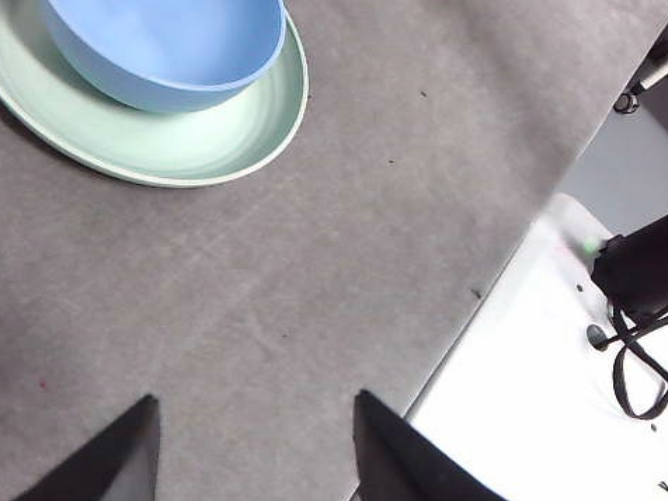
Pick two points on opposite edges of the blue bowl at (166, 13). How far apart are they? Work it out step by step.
Real size ≈ 13.5 cm
Edge pixels: (44, 16), (284, 16)
Size in the image = 284 - 44 = 240 px
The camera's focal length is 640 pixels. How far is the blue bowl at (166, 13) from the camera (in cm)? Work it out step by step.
Distance = focal length × real size / size in the image = 640 × 13.5 / 240 = 36.0 cm
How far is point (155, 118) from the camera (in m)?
0.365
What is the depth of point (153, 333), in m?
0.317
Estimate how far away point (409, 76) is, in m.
0.487
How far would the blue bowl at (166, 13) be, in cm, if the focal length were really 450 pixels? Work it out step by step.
Distance = focal length × real size / size in the image = 450 × 13.5 / 240 = 25.3 cm
